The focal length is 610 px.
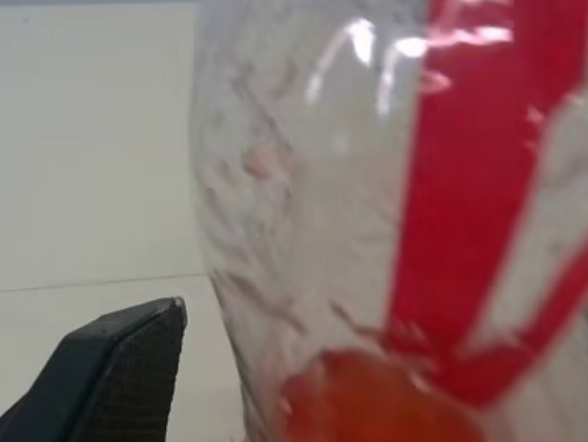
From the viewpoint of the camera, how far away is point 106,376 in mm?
71

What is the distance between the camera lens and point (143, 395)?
8.3 centimetres

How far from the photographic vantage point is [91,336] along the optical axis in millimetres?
78

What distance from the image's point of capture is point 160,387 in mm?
90
